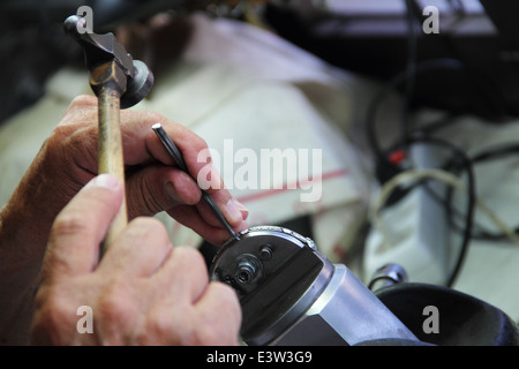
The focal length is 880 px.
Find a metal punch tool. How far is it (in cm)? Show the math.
Location: (183, 168)
Edges: (155, 123), (237, 239)
Span in the image = sqrt((237 - 155)^2 + (239 - 123)^2) = 142 px
True span: about 7.4 cm
Depth = focal length * true span / span in the image = 880 * 7.4 / 142 = 45.9 cm
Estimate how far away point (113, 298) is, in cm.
36.1
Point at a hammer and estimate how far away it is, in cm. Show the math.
Location: (112, 98)
Edges: (105, 36), (105, 250)
Span in the image = 250 - 36 = 214 px
True span: about 10.2 cm
Depth = focal length * true span / span in the image = 880 * 10.2 / 214 = 41.9 cm
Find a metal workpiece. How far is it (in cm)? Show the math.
Location: (300, 293)
Edges: (217, 254), (415, 339)
Span in the image = sqrt((415 - 217)^2 + (339 - 254)^2) = 215 px
True span: about 10.5 cm
Depth = focal length * true span / span in the image = 880 * 10.5 / 215 = 43.0 cm
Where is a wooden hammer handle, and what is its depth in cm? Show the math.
Location: (111, 134)
Edges: (102, 256), (108, 62)
Span in the image = sqrt((108 - 102)^2 + (256 - 62)^2) = 194 px
True span: about 9.0 cm
Depth = focal length * true span / span in the image = 880 * 9.0 / 194 = 40.8 cm
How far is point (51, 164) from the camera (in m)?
0.523
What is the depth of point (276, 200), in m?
0.707
